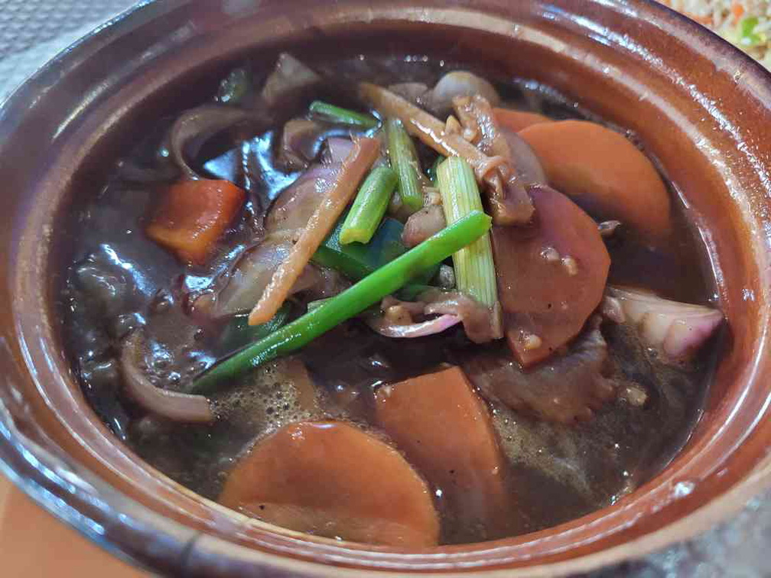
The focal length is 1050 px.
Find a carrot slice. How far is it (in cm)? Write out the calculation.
Position in the image: (333, 486)
Opposite edges: (236, 465), (436, 511)
Apparent size = √((436 - 236)² + (511 - 465)²) = 205 px
Actual size ≈ 3.6 cm
Distance = focal length × actual size / apparent size = 1050 × 3.6 / 205 = 18.4 cm
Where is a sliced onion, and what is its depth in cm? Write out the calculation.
Position in the image: (668, 321)
Opposite edges: (607, 293), (707, 336)
Apparent size = √((707 - 607)² + (336 - 293)²) = 109 px
Actual size ≈ 2.1 cm
Distance = focal length × actual size / apparent size = 1050 × 2.1 / 109 = 20.2 cm
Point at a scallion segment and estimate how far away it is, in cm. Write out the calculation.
Position in the image: (349, 301)
Opposite edges: (194, 391), (488, 218)
Apparent size = √((488 - 194)² + (391 - 218)²) = 341 px
Actual size ≈ 6.4 cm
Distance = focal length × actual size / apparent size = 1050 × 6.4 / 341 = 19.7 cm
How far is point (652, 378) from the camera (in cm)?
20.4
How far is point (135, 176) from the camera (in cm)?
22.6
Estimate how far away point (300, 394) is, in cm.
19.7
